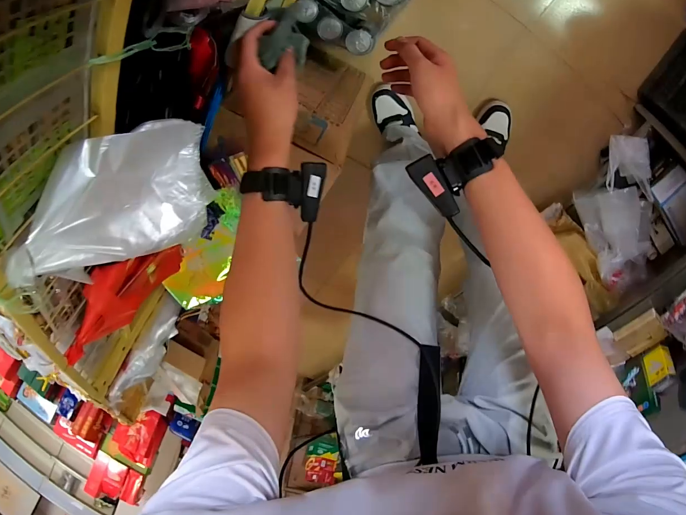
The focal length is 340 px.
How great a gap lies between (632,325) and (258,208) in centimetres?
82.4

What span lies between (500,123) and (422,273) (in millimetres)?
492

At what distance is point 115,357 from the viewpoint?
650 millimetres

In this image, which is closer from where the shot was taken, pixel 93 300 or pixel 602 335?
pixel 93 300

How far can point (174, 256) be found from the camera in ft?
2.187

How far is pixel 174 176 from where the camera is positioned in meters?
0.327

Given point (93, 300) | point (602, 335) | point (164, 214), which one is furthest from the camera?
point (602, 335)

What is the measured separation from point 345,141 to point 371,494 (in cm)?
50.9

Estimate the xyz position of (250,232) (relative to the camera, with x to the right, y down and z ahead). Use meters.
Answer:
(-0.097, -0.025, 0.350)

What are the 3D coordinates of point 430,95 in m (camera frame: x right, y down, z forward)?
(0.089, -0.163, 0.312)

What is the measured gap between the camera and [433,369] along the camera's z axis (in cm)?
45.4

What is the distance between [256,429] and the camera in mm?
266

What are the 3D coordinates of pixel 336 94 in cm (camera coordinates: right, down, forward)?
(-1.4, -31.9, 61.9)

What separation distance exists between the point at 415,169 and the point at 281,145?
146 millimetres

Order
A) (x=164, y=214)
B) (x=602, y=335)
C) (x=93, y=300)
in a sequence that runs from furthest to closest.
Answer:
(x=602, y=335), (x=93, y=300), (x=164, y=214)

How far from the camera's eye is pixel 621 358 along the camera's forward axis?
2.123ft

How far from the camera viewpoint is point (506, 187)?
0.962ft

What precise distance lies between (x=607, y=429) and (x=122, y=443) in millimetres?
2859

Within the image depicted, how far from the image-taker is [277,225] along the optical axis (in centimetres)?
35.9

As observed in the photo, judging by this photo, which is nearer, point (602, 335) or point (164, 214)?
point (164, 214)

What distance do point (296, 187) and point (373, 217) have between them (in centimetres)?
25.0

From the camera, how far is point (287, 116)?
34.3 cm
